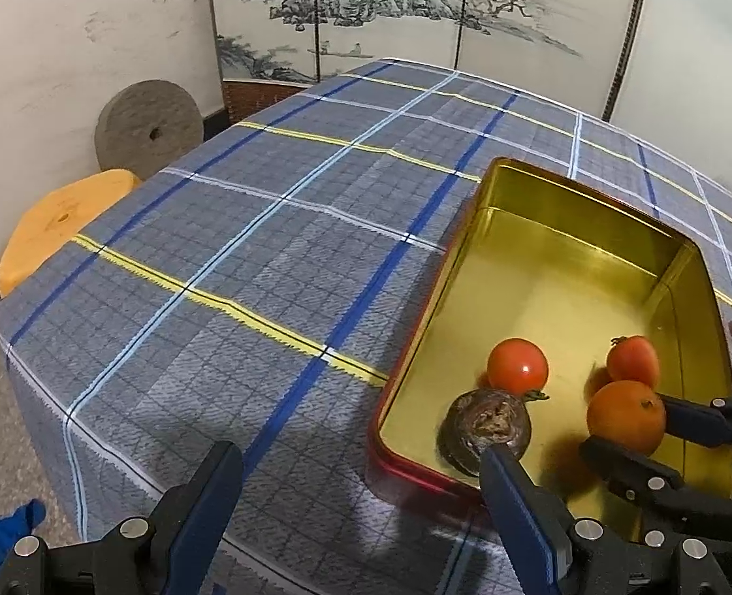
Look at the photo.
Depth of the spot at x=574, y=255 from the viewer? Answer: 27.3 cm
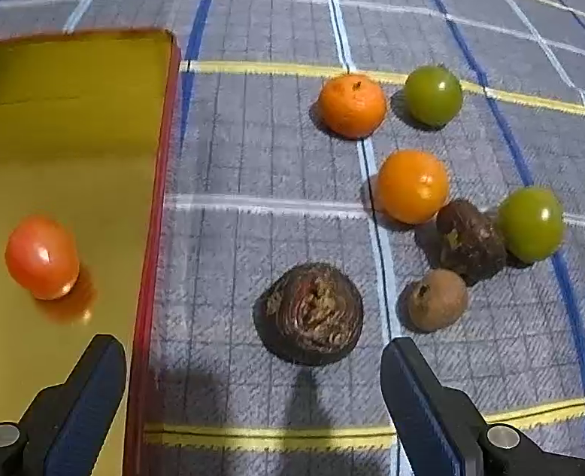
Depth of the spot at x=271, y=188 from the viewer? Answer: 22.9 cm
